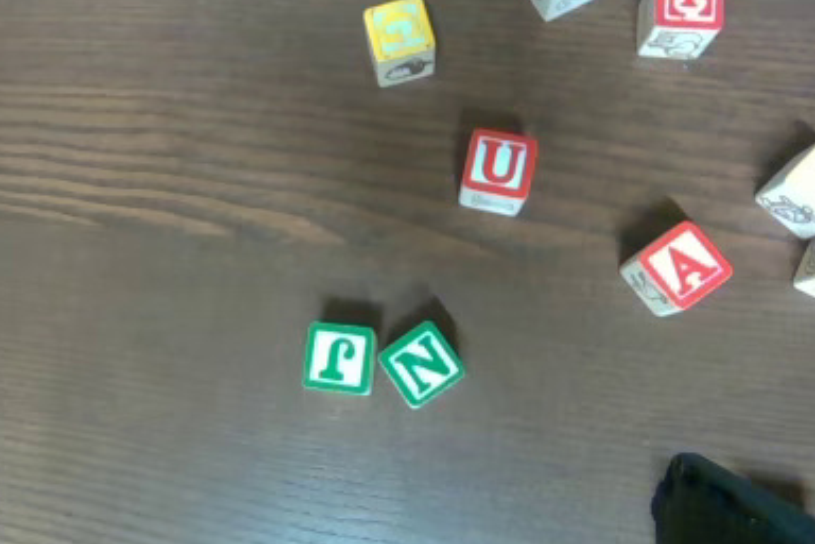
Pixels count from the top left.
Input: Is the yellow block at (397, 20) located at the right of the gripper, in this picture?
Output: yes
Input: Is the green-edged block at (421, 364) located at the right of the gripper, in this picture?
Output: yes
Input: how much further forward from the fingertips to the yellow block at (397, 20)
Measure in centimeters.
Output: approximately 28.9 cm
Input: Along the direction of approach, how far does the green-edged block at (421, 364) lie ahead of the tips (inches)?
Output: approximately 7.3 in
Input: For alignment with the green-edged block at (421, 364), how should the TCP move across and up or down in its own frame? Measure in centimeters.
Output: right: 4.8 cm; down: 10.9 cm
